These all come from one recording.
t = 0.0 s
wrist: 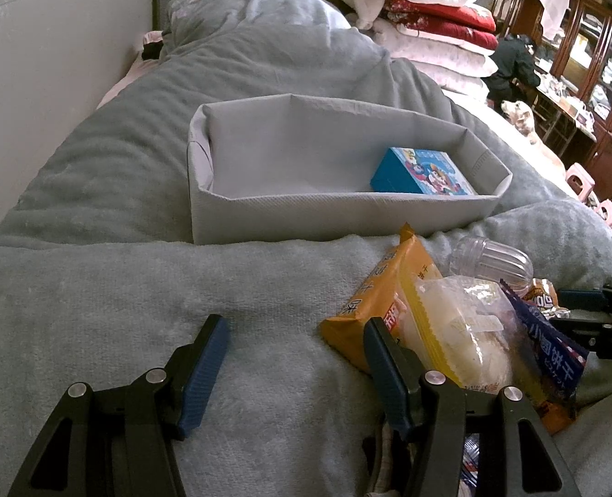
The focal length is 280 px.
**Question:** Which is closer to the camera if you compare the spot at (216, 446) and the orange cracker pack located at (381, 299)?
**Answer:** the spot at (216, 446)

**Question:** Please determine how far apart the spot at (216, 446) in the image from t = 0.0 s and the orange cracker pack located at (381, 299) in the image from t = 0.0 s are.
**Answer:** 9.5 centimetres

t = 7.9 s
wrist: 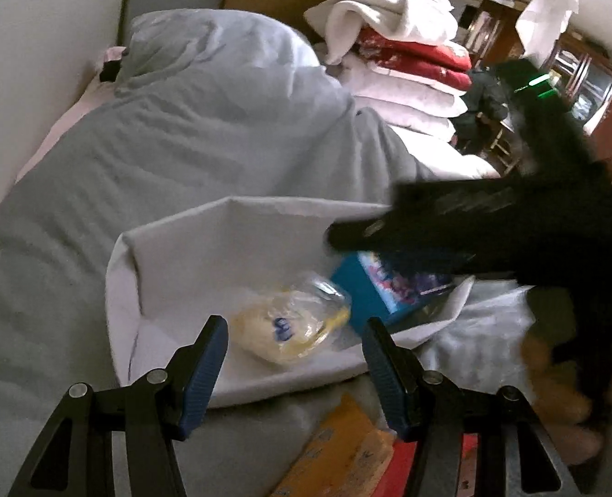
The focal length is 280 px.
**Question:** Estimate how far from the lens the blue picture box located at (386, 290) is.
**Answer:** 27.2 centimetres

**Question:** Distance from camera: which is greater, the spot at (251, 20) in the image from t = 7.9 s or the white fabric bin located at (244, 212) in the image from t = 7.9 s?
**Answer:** the spot at (251, 20) in the image from t = 7.9 s

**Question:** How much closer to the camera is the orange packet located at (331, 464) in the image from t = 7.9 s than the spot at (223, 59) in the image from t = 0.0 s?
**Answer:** 20.5 centimetres

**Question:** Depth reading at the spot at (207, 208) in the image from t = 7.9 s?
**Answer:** 20.0 centimetres

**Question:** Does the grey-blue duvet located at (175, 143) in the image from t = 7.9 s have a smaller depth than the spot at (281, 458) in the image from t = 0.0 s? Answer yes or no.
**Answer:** no

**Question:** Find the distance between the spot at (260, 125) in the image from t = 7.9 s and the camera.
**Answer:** 38.2 centimetres

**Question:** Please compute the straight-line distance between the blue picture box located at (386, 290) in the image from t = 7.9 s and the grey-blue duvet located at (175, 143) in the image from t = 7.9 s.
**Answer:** 28.6 centimetres

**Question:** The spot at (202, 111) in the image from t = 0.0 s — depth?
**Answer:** 18.5 centimetres

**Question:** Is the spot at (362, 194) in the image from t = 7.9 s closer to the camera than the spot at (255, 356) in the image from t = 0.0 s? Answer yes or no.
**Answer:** no

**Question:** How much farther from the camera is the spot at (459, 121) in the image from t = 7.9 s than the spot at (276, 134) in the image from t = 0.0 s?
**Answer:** 136.5 centimetres

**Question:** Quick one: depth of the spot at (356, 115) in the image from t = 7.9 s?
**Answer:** 46.9 centimetres

